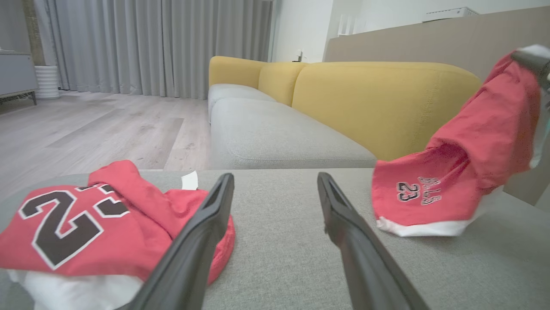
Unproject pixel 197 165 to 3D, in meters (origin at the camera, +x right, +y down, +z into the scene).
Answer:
(-0.458, 0.006, 1.226)

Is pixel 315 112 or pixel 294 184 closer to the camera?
pixel 294 184

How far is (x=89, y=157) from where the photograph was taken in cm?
115.4

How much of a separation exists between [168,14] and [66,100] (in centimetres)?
169.0

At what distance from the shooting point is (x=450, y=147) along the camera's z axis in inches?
12.17

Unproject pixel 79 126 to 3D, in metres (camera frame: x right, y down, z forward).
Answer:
(-1.525, -0.298, 1.571)

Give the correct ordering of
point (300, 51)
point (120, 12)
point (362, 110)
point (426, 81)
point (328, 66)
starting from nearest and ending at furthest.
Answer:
point (426, 81)
point (362, 110)
point (328, 66)
point (300, 51)
point (120, 12)

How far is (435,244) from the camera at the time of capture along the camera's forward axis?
0.914 ft

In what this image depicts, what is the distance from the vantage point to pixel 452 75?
2.121 feet

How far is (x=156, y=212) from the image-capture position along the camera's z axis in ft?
0.689

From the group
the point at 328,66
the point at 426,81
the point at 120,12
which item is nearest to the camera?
the point at 426,81

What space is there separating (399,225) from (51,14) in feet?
13.542

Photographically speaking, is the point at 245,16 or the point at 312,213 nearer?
the point at 312,213

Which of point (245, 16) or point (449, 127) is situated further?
point (245, 16)

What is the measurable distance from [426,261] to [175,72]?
364.9 cm

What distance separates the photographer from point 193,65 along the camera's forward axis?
10.324ft

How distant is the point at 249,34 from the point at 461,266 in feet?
12.133

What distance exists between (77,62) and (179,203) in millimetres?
3804

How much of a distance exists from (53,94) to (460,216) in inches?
136.22

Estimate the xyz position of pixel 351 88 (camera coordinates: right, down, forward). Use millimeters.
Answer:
(361, -361, 983)

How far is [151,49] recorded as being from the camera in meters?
2.891

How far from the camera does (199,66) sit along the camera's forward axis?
318.2cm

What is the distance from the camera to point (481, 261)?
26.6 centimetres
